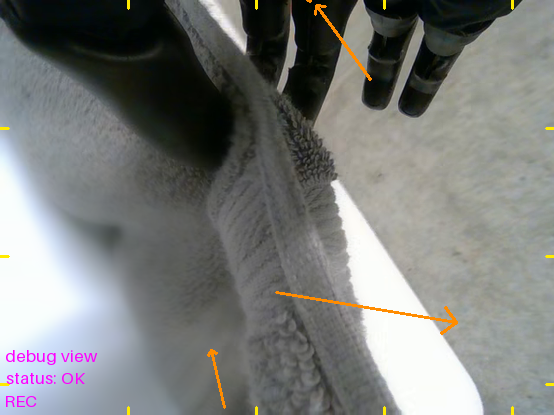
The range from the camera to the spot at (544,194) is 0.535 m.
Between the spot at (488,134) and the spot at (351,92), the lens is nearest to the spot at (488,134).
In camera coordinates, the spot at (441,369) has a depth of 0.553 m.
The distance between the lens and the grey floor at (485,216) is 0.585 m.
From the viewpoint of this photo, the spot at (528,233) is 0.552 m away.
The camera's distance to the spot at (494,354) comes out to 0.594 m.
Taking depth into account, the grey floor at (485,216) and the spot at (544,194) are 0.089 m apart.
